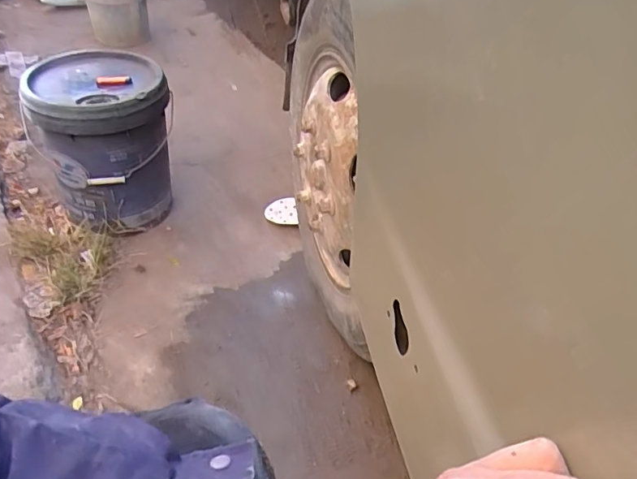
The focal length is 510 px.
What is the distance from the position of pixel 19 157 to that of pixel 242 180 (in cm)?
70.9

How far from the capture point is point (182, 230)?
1339 millimetres

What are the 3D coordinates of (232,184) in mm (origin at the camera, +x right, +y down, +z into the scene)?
(-254, -162, 1487)

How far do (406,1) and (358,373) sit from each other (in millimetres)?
996

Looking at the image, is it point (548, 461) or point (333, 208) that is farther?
point (333, 208)

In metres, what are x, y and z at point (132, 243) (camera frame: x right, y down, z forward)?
(-0.478, 0.009, 1.291)

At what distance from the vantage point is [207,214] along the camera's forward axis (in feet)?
4.583

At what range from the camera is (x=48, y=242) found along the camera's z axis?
1208mm

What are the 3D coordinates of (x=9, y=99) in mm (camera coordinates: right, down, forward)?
(-1191, -539, 1921)

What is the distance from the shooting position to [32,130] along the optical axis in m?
1.438

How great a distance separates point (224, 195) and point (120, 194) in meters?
0.307

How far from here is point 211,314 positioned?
1142mm

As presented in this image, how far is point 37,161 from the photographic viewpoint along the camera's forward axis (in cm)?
153.7

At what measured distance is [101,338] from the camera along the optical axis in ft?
3.509

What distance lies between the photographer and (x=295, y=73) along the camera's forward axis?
3.527ft

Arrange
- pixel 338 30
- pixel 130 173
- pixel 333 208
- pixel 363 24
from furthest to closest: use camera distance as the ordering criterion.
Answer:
pixel 363 24 > pixel 130 173 > pixel 333 208 > pixel 338 30

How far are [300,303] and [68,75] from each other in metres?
0.822

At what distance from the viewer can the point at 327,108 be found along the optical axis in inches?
33.60

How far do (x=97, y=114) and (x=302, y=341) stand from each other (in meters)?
0.657

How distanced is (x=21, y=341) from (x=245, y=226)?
0.573 m

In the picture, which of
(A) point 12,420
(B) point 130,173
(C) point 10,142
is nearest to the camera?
(A) point 12,420

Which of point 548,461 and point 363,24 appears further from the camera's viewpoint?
point 363,24

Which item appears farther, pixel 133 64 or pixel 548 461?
pixel 133 64
